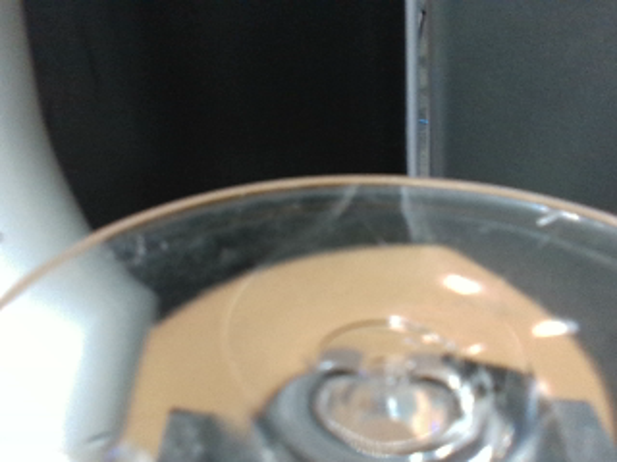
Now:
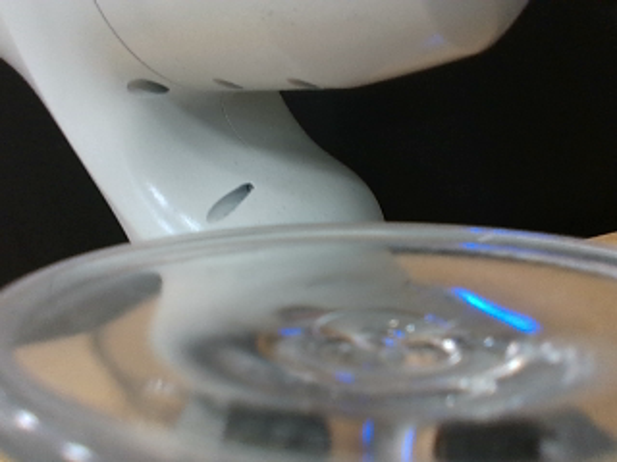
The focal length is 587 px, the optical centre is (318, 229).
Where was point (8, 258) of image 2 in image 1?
out of view
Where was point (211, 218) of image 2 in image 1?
out of view
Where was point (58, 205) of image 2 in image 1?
out of view
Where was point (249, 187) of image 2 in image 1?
out of view
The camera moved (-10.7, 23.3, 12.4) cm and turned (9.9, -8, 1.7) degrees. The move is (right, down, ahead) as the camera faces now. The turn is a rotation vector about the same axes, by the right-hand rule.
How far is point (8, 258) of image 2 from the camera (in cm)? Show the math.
In image 1: out of view, so can't triangulate
Depth ≈ 56.3 cm
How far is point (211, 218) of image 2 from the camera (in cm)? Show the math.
In image 1: out of view, so can't triangulate
Depth ≈ 22.9 cm
